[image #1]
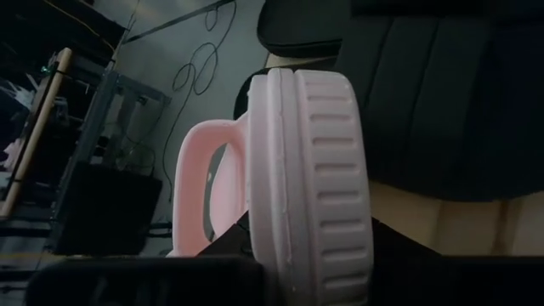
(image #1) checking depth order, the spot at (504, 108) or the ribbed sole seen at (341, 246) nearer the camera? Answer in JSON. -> {"value": "ribbed sole seen at (341, 246)"}
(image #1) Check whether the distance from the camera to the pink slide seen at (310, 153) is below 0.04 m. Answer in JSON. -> {"value": false}
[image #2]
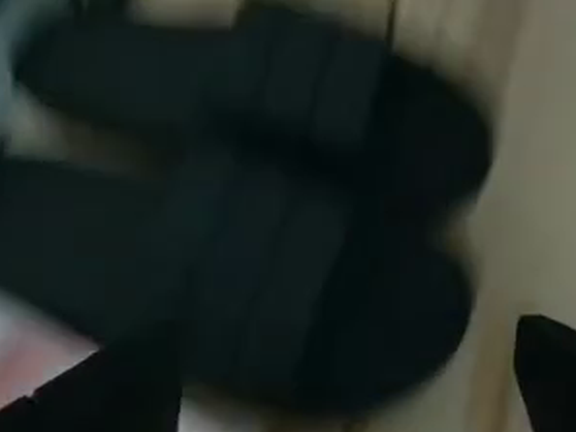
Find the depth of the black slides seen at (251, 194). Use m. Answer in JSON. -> {"value_m": 0.24}
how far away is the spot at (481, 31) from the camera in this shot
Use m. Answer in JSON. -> {"value_m": 0.40}
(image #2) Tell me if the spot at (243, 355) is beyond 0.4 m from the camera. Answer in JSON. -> {"value": false}
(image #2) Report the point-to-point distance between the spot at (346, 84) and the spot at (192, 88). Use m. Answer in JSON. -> {"value_m": 0.09}
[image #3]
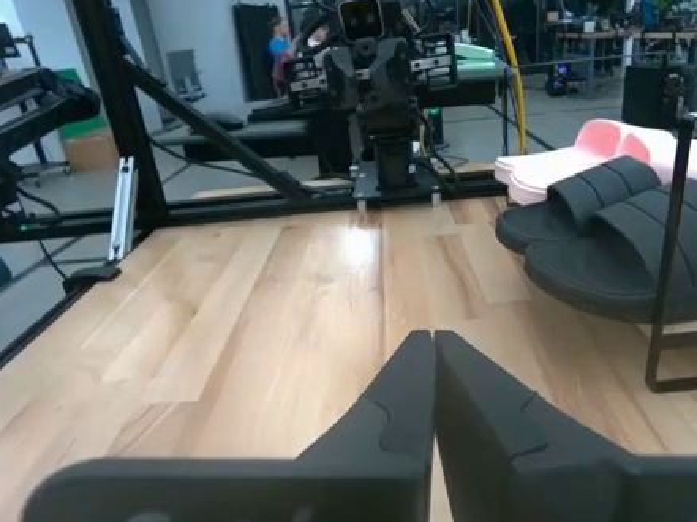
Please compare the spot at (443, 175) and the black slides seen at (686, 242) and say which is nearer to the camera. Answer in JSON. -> {"value": "black slides seen at (686, 242)"}
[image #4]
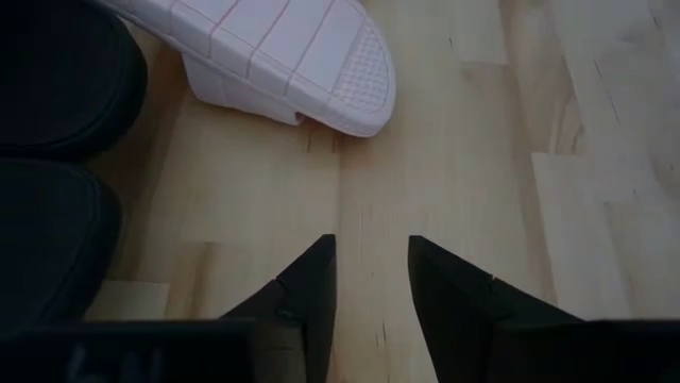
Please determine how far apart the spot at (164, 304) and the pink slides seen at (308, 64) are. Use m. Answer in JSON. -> {"value_m": 0.16}
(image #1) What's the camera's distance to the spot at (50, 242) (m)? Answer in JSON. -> {"value_m": 1.84}
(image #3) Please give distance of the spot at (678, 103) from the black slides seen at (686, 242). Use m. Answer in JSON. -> {"value_m": 4.98}
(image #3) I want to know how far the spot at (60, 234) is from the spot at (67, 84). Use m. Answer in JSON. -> {"value_m": 0.31}
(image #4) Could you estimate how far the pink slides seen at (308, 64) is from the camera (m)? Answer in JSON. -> {"value_m": 0.19}
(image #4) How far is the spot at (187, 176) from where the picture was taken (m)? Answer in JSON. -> {"value_m": 0.22}
